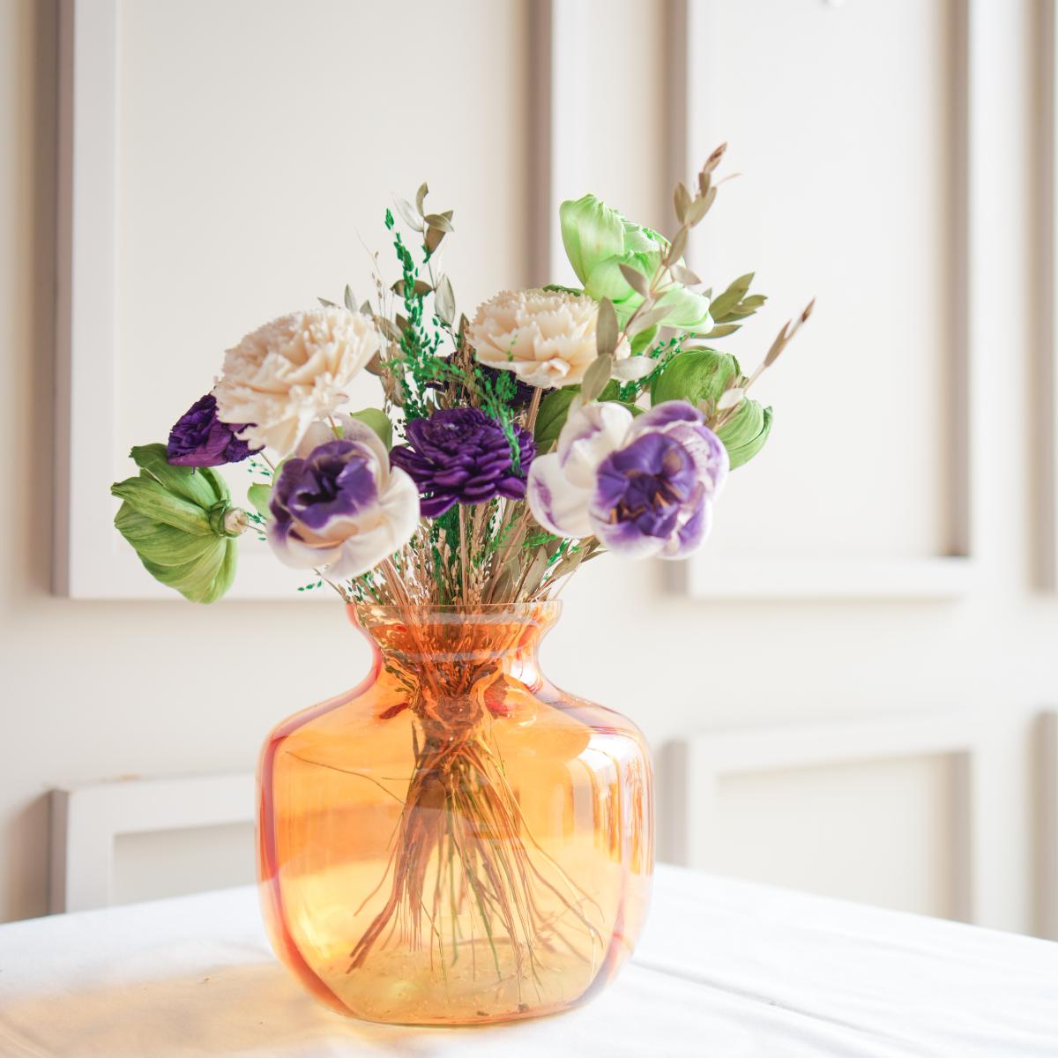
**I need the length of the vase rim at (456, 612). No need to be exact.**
Approximately 93 millimeters.

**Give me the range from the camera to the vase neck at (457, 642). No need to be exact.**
Approximately 835 millimeters.

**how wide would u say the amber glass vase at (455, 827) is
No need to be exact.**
Approximately 170 millimeters.

